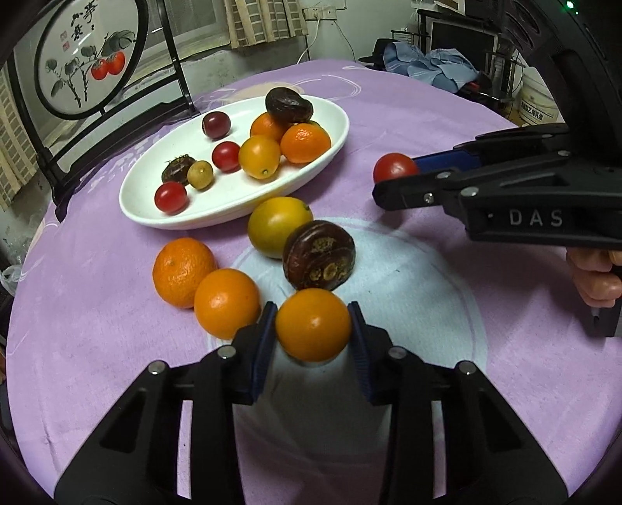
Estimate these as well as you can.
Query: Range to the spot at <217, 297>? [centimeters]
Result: 10.7 cm
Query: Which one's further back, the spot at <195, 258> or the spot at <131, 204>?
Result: the spot at <131, 204>
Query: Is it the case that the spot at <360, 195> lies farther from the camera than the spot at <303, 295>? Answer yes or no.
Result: yes
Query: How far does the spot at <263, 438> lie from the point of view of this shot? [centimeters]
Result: 8.8 cm
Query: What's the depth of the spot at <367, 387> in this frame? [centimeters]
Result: 7.1 cm
